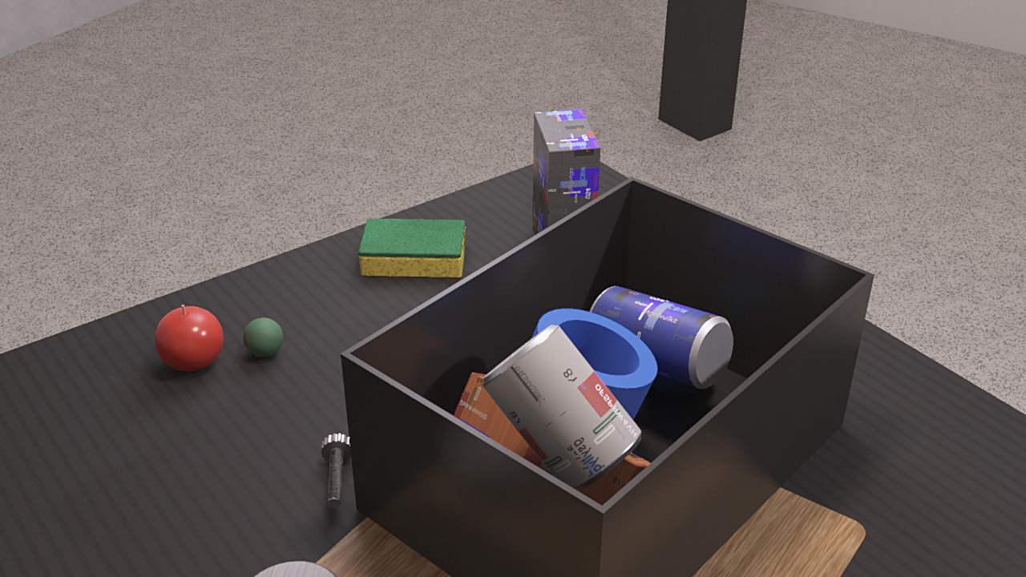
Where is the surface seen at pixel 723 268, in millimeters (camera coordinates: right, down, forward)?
(200, -19, 1116)

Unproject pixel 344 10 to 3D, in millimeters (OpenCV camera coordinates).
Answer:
(-623, -1028, 4325)

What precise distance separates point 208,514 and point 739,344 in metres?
0.521

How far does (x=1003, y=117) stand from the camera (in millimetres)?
3601

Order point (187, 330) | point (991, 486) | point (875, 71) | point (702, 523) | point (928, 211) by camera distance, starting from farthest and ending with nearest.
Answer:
point (875, 71)
point (928, 211)
point (187, 330)
point (991, 486)
point (702, 523)

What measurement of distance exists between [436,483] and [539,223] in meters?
0.501

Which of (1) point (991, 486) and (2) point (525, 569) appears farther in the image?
(1) point (991, 486)

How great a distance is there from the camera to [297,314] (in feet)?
4.108

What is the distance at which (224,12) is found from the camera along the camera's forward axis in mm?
4304

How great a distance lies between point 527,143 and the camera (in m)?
3.455

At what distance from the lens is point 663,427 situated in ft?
3.599

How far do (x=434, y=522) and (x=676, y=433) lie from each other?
272mm

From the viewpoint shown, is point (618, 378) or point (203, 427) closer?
point (618, 378)

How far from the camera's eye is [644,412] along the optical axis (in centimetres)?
111.5

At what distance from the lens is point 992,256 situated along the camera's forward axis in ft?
9.690

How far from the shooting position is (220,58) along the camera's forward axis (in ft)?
12.998

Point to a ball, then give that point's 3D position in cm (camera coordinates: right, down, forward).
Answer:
(263, 337), at (-24.8, 4.9, 116.6)

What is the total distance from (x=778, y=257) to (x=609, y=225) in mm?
171
